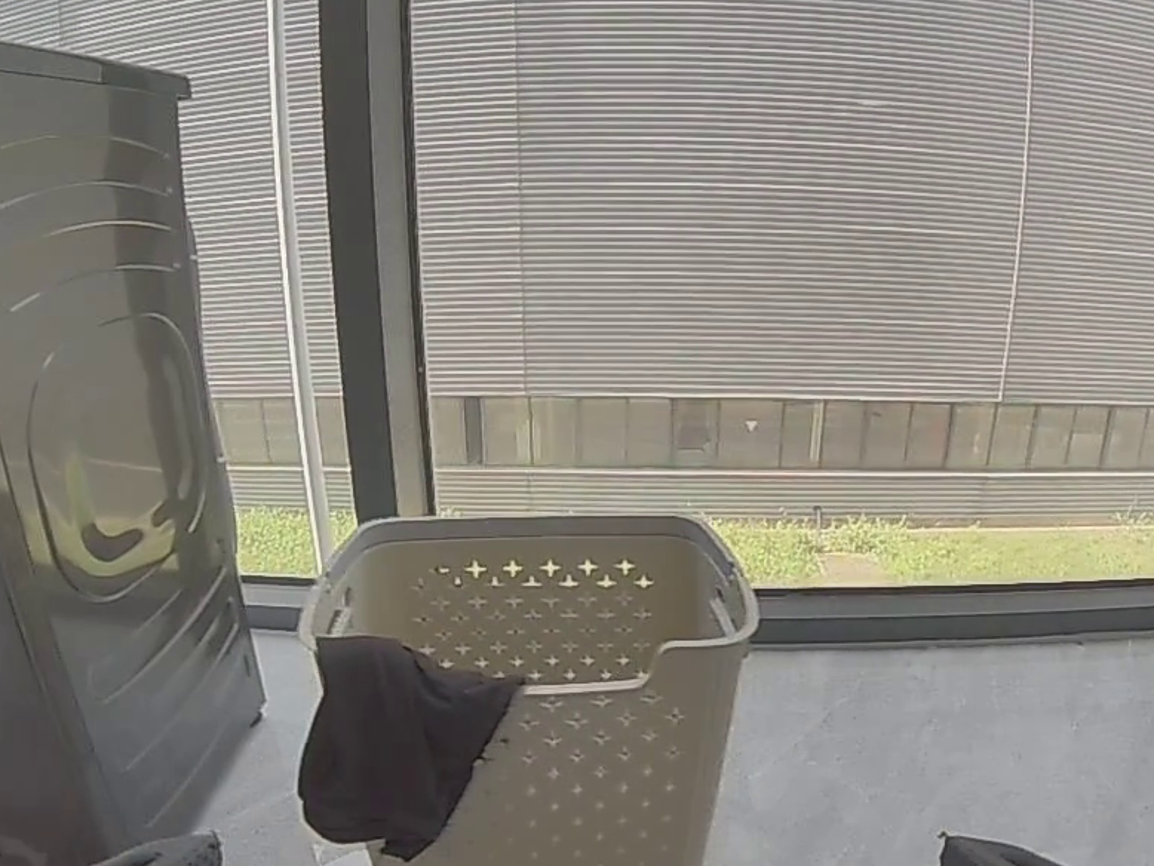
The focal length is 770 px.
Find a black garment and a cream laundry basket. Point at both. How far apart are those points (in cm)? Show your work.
Black garment: pixel (396, 739), depth ≈ 54.8 cm
Cream laundry basket: pixel (623, 620), depth ≈ 84.2 cm
Difference in the image plane ≈ 19.3 cm
Depth difference = 84.2 - 54.8 = 29.4 cm
Total distance = sqrt(difference in the image plane^2 + depth difference^2) = sqrt(19.3^2 + 29.4^2) = 35.2 cm
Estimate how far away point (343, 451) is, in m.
1.19
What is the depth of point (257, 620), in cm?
123.2
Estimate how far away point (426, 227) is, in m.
1.04
